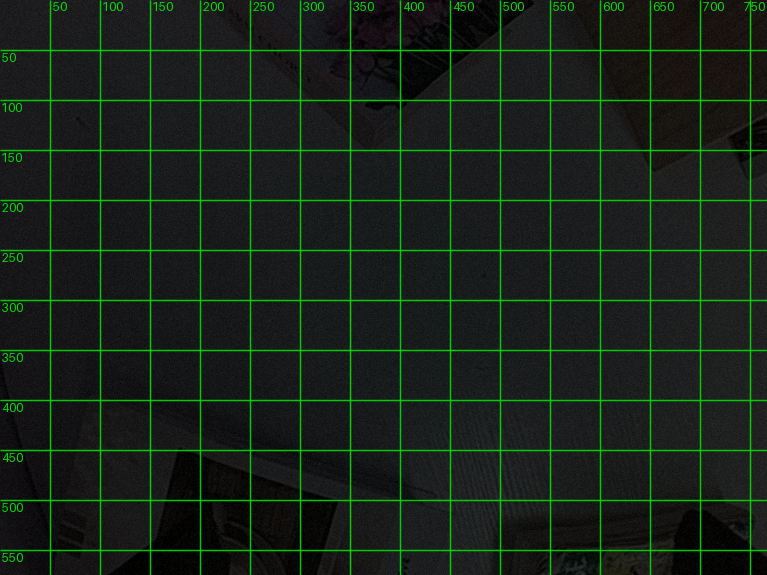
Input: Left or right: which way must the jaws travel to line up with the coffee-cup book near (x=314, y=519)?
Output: left
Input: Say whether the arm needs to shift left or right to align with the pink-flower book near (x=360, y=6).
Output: For the pink-flower book near (x=360, y=6), it's left.
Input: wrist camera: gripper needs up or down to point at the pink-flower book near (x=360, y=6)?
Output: In the picture, up.
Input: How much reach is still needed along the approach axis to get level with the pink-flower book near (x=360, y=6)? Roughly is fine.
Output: 30 cm from the fingertips.
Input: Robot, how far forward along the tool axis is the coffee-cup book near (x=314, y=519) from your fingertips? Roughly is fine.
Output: 12 cm.
